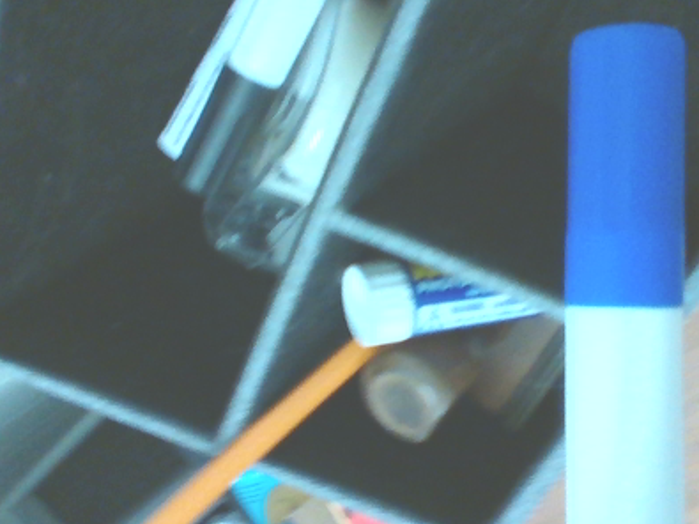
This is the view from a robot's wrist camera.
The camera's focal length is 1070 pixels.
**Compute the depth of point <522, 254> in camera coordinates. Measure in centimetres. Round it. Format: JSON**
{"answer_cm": 21}

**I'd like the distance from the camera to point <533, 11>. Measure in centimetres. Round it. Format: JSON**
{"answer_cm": 25}

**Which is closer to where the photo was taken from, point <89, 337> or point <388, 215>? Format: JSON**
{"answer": "point <388, 215>"}

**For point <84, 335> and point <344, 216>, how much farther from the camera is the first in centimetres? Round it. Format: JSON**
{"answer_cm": 5}

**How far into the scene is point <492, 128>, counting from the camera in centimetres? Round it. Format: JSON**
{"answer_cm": 25}

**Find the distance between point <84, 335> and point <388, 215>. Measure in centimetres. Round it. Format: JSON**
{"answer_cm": 8}

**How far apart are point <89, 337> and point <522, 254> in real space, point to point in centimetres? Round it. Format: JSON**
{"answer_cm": 10}

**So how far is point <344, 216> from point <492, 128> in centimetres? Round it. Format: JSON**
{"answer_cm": 7}

